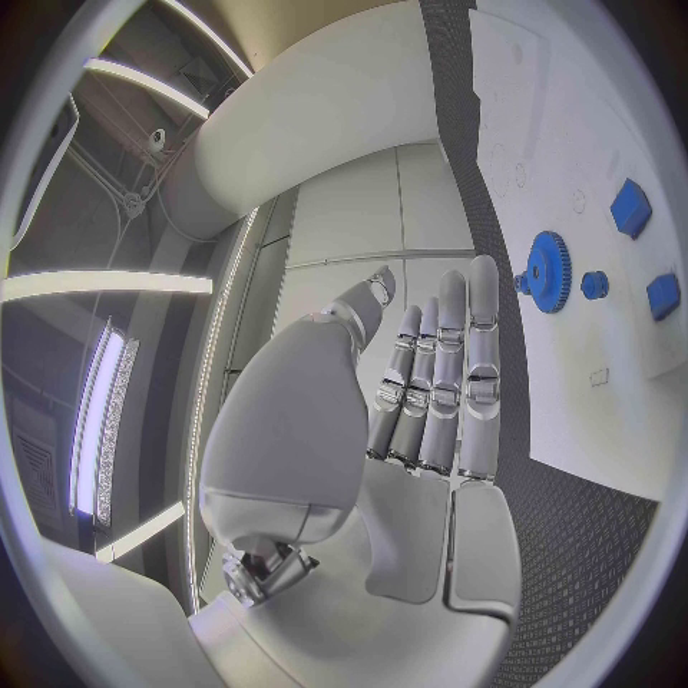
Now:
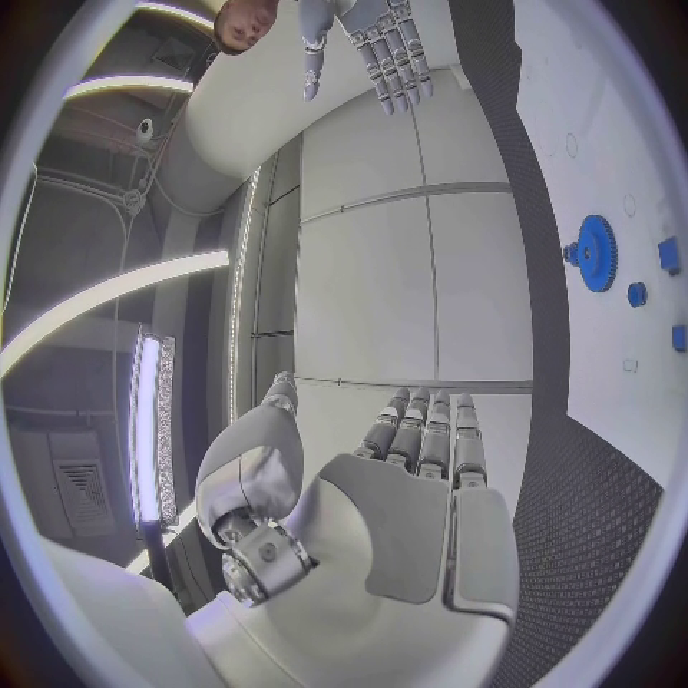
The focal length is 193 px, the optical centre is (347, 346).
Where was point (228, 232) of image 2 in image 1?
[217, 263]
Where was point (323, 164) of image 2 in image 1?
[313, 217]
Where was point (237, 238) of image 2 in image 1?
[224, 271]
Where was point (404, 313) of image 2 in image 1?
[375, 368]
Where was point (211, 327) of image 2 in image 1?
[185, 351]
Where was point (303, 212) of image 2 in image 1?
[289, 259]
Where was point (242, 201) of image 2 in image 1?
[235, 236]
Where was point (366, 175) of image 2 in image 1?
[351, 234]
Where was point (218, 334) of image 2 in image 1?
[191, 360]
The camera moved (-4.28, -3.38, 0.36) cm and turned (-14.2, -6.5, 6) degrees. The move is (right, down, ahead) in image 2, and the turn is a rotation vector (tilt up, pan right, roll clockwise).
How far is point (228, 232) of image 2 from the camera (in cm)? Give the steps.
In image 1: (217, 263)
Lens distortion: too large to triangulate
Depth ≈ 134.3 cm
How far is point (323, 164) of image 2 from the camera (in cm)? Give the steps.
In image 1: (313, 217)
Lens distortion: too large to triangulate
Depth ≈ 112.6 cm
